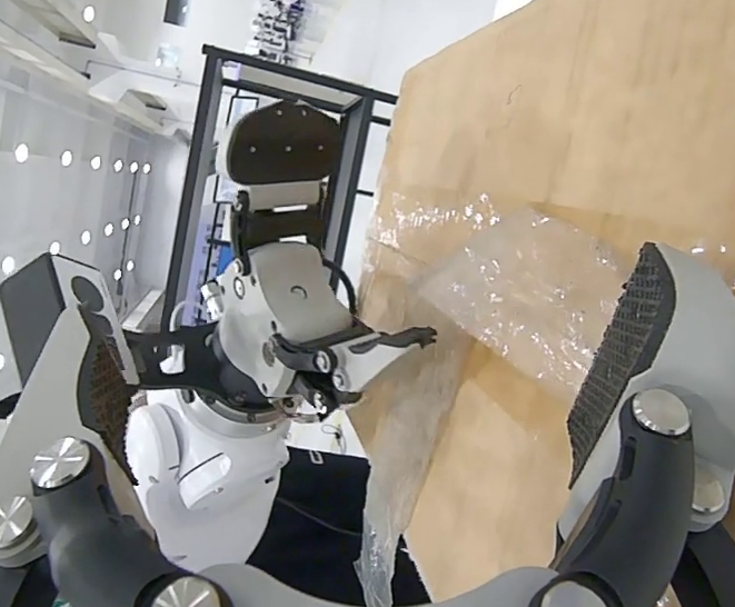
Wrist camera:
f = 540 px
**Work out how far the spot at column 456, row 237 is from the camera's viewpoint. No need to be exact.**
It's roughly 25 centimetres from the lens.

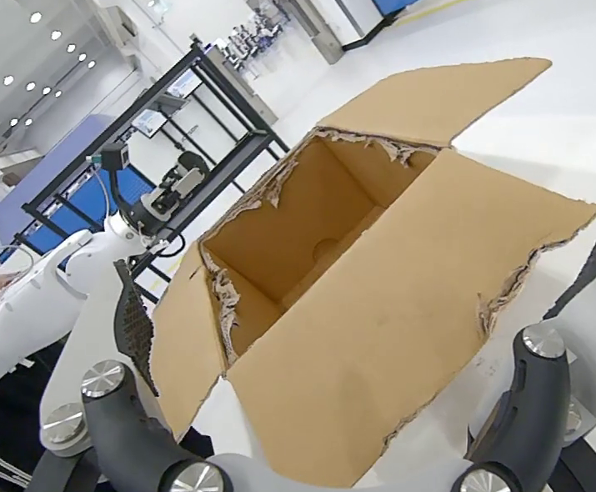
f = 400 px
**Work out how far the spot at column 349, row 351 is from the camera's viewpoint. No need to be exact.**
It's roughly 25 centimetres from the lens.

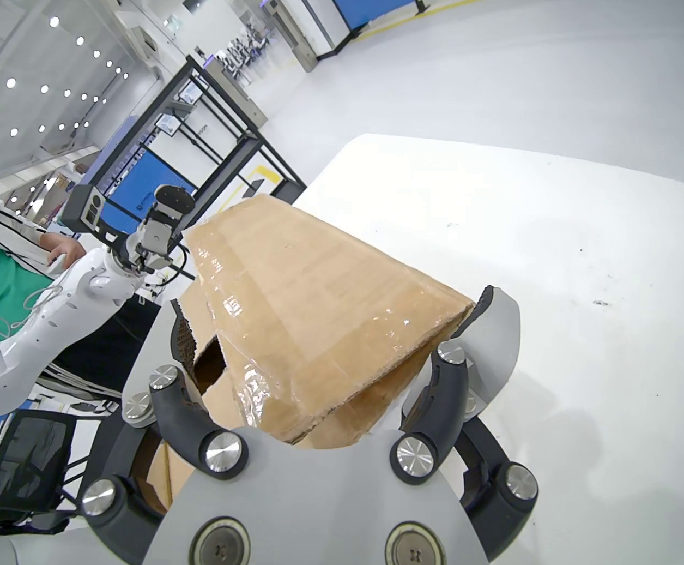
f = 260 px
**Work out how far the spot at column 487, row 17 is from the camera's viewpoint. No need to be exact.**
It's roughly 185 centimetres from the lens.

